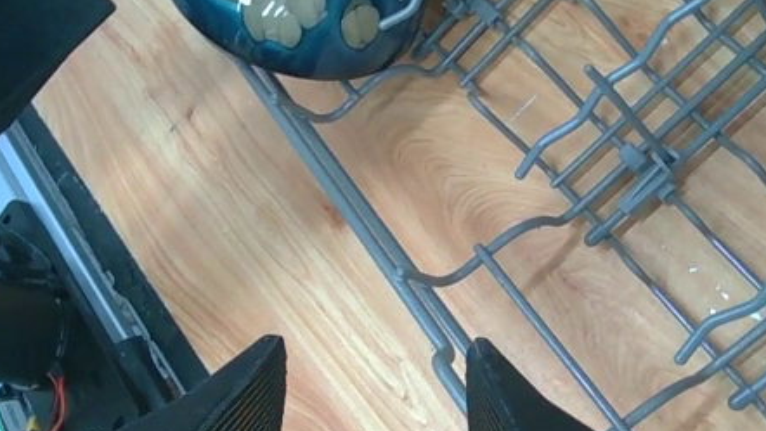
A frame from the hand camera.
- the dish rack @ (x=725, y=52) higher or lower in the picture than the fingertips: Higher
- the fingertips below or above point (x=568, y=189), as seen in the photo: Below
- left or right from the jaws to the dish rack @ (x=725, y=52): Right
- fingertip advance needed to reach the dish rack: 17.5 cm
